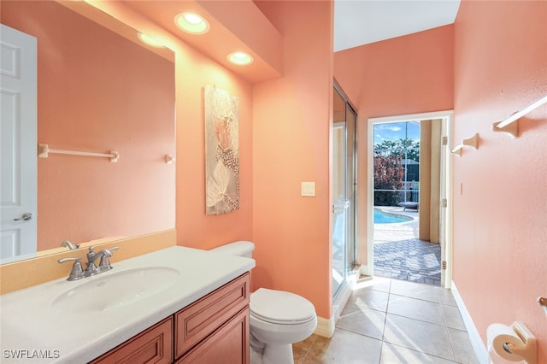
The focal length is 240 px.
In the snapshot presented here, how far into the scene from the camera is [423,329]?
6.67 ft

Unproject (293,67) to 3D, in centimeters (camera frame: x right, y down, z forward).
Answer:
(17, -97, 202)

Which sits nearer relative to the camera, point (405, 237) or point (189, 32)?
point (189, 32)

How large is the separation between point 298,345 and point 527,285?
4.82 ft

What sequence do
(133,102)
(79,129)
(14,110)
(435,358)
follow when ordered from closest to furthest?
(14,110), (79,129), (133,102), (435,358)

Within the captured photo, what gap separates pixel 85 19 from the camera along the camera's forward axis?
3.55ft

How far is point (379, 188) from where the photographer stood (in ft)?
23.5

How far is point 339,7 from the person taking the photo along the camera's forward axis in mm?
2510

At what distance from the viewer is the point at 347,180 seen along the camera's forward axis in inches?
112

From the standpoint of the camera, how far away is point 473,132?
6.31ft

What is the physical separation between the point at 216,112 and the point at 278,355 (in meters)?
1.68

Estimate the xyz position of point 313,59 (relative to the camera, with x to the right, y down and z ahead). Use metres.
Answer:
(0.33, -1.00, 1.94)

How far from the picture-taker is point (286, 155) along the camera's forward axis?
80.7 inches

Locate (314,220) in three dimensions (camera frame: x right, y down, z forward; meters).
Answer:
(0.34, 0.32, 1.96)

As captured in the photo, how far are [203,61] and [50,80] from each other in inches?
37.1

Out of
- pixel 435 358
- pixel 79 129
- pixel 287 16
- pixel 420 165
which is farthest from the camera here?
pixel 420 165

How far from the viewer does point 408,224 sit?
20.9ft

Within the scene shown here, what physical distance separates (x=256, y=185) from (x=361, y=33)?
7.90 ft

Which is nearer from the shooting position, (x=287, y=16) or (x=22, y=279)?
(x=22, y=279)

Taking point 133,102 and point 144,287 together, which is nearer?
point 144,287

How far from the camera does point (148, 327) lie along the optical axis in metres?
0.72

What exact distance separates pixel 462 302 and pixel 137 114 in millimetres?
3088

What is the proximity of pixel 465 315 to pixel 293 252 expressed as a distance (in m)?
1.62
